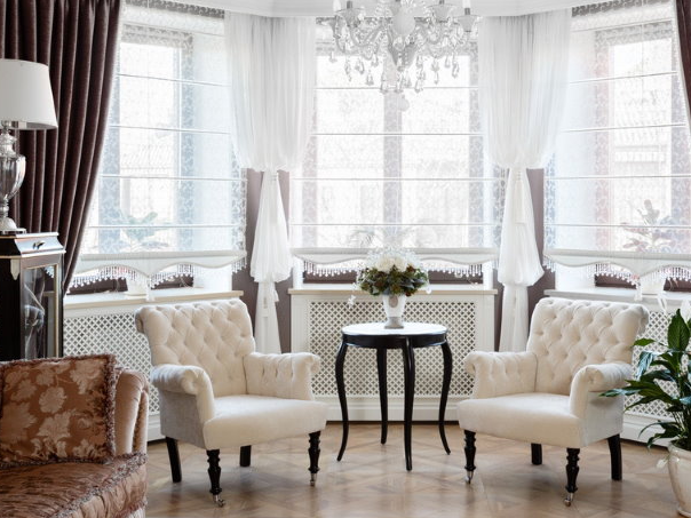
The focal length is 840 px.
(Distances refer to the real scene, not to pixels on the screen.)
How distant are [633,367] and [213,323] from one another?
229 cm

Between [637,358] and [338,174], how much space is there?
2.21 meters

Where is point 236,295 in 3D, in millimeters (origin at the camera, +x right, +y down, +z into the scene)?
(-694, 231, 5399)

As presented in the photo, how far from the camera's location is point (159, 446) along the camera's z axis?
16.7ft

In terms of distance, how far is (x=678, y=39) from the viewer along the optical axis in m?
4.53

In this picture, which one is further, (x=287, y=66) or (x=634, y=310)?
(x=287, y=66)

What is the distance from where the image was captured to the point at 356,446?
4982 millimetres

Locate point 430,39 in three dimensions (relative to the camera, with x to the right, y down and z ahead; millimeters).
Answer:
(361, -931, 3489)

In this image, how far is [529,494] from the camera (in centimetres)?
408

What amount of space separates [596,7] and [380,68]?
1.45 m

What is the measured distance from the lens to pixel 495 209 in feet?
17.7

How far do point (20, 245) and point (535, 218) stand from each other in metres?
3.10

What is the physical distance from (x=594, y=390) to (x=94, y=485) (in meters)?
2.22

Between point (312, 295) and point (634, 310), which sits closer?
point (634, 310)

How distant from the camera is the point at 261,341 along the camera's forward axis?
5.38 m

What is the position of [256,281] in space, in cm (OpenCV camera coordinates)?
(-57, 15, 546)

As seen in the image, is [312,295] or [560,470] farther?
[312,295]

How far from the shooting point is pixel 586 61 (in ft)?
16.7

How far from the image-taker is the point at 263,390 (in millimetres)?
4473

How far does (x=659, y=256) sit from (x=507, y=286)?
95cm

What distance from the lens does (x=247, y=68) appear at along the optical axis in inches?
209
